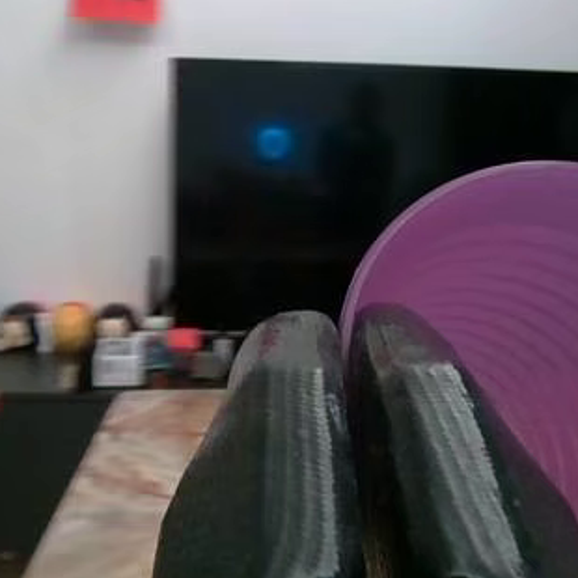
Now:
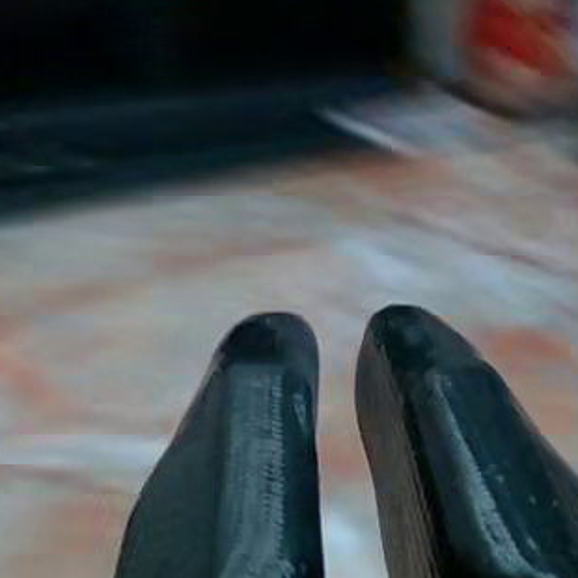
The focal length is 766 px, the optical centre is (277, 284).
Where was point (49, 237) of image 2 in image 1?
hidden
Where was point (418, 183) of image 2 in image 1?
hidden
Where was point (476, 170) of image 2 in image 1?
out of view
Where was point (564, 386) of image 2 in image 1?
hidden
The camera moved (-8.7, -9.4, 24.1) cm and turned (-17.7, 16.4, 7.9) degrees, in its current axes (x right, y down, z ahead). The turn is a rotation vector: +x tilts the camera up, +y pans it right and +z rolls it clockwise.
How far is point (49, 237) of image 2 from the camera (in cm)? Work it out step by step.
Same point in image 1: hidden, so can't triangulate
Estimated depth ≈ 75.7 cm
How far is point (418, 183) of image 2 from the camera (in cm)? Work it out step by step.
Same point in image 1: hidden, so can't triangulate
Estimated depth ≈ 81.0 cm
